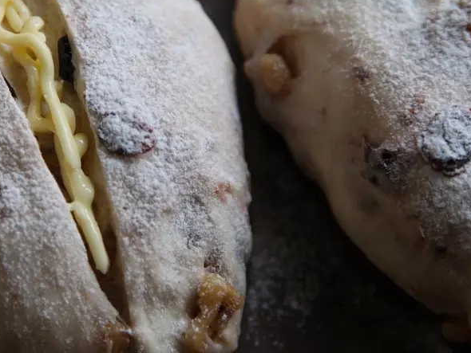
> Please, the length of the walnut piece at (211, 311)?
1.6 cm
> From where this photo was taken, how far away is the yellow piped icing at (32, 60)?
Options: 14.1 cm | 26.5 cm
26.5 cm
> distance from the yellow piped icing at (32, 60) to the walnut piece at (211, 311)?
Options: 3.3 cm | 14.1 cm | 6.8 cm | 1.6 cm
6.8 cm
